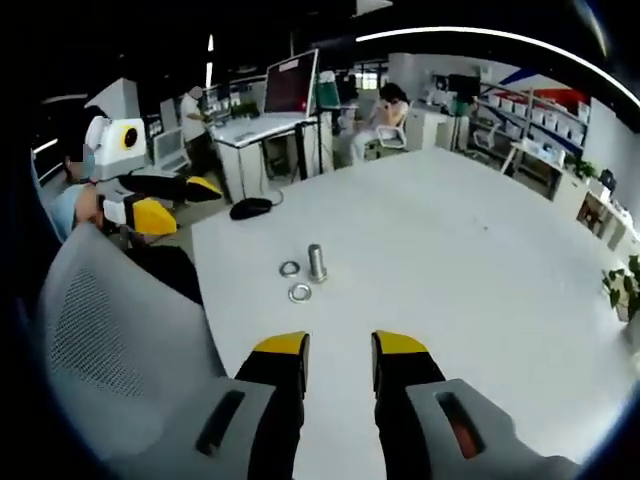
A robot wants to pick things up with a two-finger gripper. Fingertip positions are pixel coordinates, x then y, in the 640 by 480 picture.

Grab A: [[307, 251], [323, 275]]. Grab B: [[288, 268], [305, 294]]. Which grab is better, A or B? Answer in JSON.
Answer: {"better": "A", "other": "misses"}

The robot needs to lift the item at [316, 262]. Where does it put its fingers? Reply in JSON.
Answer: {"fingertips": [[306, 267], [326, 259]]}

